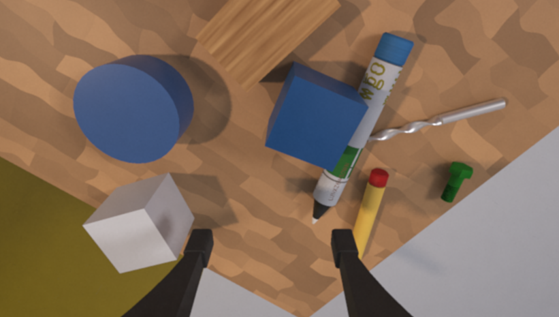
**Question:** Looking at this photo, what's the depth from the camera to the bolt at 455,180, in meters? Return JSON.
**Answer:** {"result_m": 0.195}

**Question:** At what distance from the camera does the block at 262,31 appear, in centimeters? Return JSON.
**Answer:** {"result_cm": 14.6}

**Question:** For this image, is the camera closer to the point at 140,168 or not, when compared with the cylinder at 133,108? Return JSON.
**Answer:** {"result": false}

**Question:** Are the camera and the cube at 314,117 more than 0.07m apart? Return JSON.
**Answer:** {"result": true}

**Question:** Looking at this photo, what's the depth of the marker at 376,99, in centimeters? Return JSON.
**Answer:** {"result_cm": 16.5}

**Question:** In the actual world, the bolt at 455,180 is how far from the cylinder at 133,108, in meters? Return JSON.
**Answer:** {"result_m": 0.195}

